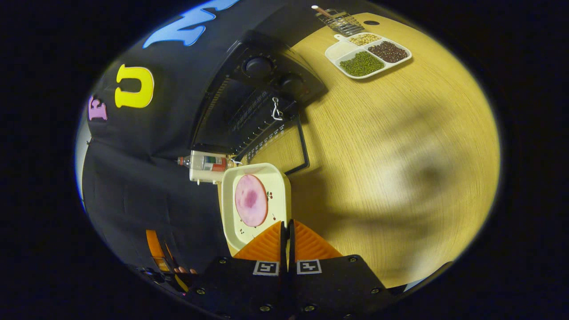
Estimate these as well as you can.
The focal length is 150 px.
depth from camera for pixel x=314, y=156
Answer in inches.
9.5
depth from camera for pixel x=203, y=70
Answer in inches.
17.0
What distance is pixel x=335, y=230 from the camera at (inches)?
7.5
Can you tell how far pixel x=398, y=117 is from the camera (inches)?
5.2
